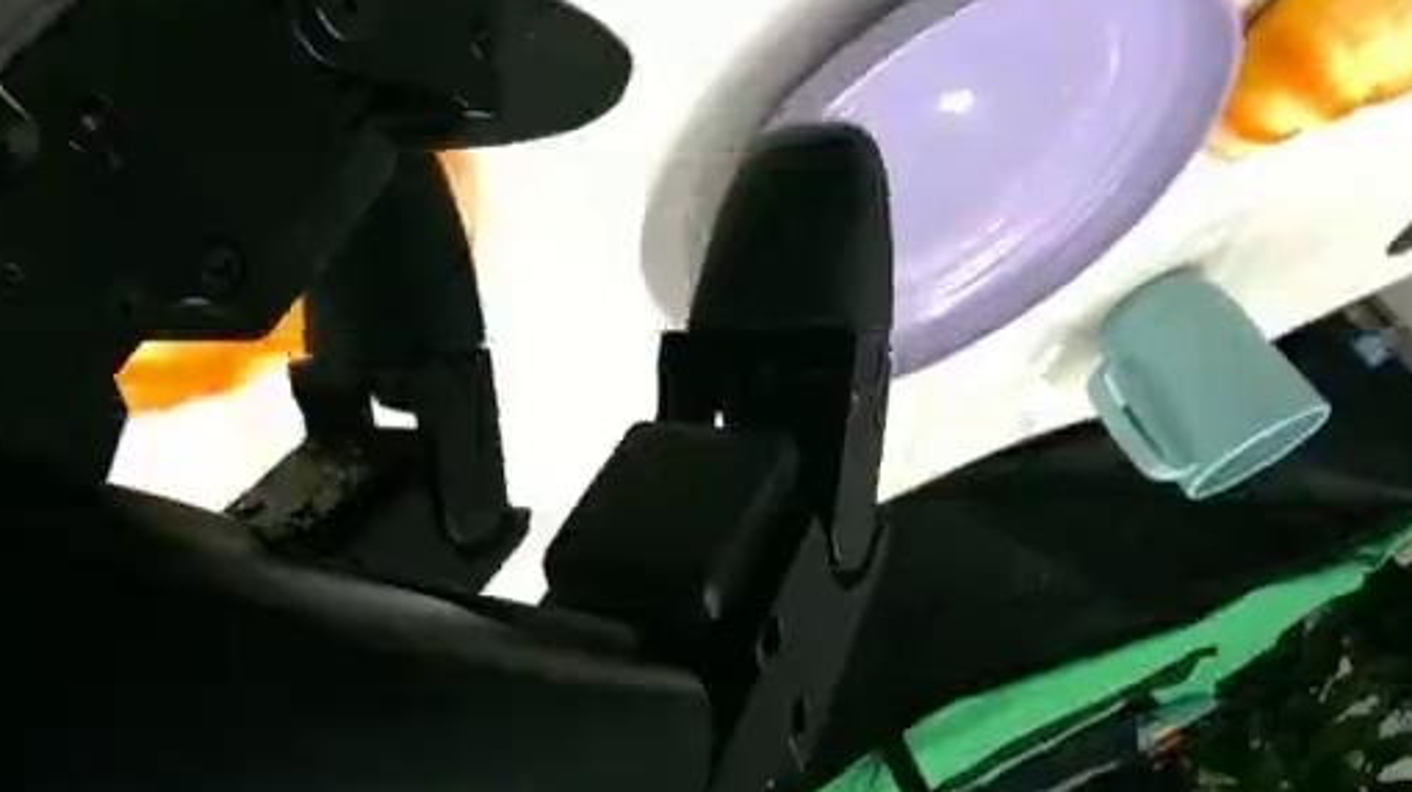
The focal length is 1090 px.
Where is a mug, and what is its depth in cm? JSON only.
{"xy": [1205, 405], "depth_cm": 50.2}
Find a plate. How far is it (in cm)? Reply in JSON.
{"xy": [1039, 142], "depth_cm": 37.0}
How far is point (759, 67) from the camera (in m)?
0.284
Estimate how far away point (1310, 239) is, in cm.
58.1
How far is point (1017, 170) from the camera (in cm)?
37.9
